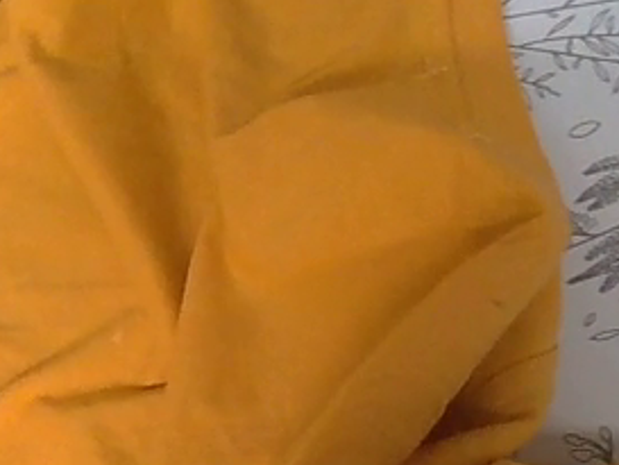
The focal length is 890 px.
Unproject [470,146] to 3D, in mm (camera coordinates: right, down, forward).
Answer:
(39, -20, 219)

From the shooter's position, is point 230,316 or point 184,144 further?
point 184,144

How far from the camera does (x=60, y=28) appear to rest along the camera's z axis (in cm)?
27.6

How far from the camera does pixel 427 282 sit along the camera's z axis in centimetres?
21.9

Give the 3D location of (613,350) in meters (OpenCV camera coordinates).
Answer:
(0.078, 0.030, 0.227)

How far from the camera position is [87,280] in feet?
0.884

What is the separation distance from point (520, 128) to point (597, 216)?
32 millimetres

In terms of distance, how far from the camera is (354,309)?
0.225 meters

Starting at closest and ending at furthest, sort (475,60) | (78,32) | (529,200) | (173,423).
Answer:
(529,200), (173,423), (475,60), (78,32)

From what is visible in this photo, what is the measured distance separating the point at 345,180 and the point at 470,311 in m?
0.050

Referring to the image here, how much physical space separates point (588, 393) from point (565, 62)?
0.092 m

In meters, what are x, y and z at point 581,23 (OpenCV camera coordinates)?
(0.075, -0.057, 0.255)

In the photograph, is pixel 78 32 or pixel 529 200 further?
pixel 78 32

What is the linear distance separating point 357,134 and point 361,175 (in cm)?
1.1

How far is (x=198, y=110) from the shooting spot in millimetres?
270

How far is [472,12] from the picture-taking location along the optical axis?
0.261 meters

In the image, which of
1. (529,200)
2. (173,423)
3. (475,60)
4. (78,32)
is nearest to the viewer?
(529,200)

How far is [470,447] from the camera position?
7.48 inches

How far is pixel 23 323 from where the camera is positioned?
0.270m

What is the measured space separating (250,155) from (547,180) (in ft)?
0.258

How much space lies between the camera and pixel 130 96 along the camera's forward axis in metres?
0.277

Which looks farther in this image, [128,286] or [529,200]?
[128,286]

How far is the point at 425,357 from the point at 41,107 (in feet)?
0.489
